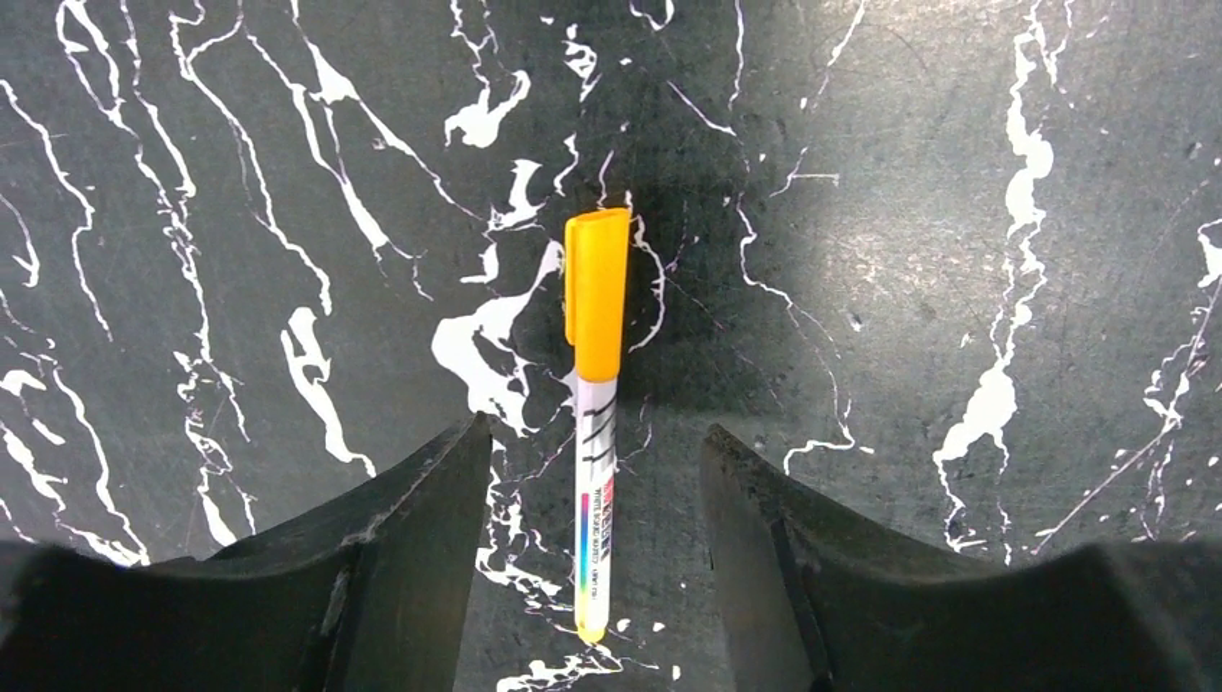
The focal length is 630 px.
To grasp the yellow cap near x=595, y=231, the gripper must open about 1.4 cm.
The yellow cap near x=595, y=231 lies at roughly 13.3 cm from the camera.
